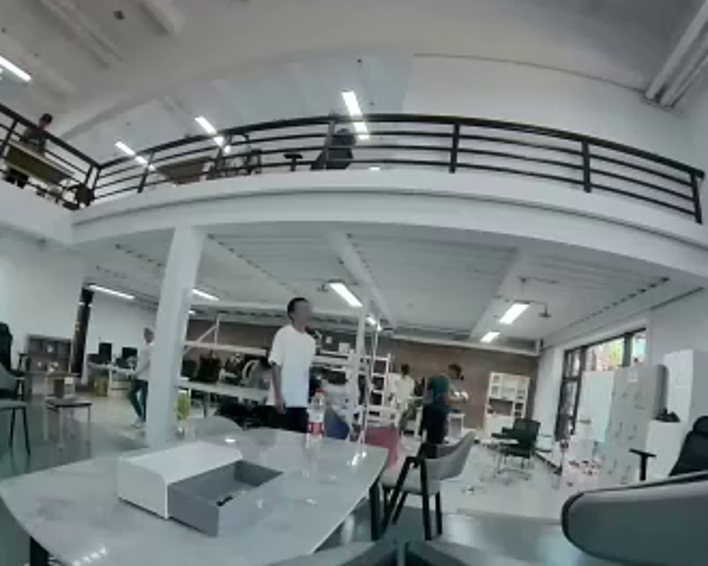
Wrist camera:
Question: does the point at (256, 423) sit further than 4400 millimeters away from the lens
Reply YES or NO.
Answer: NO

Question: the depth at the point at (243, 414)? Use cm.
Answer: 295.2

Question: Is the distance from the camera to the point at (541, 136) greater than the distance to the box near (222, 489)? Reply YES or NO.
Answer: YES

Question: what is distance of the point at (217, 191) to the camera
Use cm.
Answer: 336.5

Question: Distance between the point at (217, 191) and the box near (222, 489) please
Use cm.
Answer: 327.5

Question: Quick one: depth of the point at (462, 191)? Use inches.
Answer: 105.4

